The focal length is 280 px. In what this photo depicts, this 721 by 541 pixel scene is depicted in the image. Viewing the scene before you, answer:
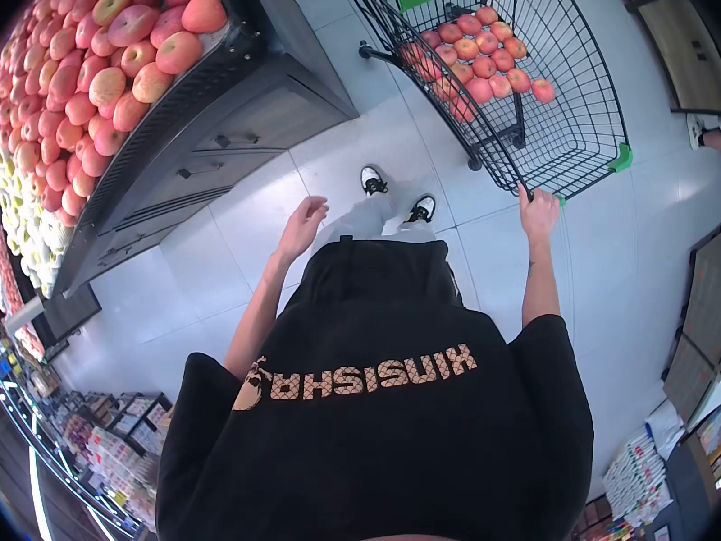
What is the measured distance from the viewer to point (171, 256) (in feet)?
5.210

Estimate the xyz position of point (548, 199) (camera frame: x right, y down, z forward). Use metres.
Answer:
(0.384, -0.145, 0.457)

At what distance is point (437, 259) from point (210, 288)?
5.137ft

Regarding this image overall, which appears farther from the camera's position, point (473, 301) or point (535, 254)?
point (473, 301)

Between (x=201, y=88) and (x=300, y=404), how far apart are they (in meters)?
0.540

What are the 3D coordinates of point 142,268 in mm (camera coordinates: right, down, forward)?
(-1737, -14, 1700)

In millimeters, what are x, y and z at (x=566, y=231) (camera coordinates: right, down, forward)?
(1075, -203, 1146)

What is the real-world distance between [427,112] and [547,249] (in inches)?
35.13

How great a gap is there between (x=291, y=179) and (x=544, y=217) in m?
1.123

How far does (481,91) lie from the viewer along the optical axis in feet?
1.996

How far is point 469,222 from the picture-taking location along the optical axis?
1.235 metres

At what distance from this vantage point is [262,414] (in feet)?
0.707

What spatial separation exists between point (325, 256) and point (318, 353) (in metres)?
0.237

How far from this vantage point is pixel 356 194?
120.7cm

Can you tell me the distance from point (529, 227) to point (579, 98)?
46.7cm

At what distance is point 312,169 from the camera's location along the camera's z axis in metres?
1.229

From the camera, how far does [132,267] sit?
172.0 centimetres

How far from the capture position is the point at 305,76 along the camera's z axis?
508 mm

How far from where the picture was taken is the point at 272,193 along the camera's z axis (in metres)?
1.301
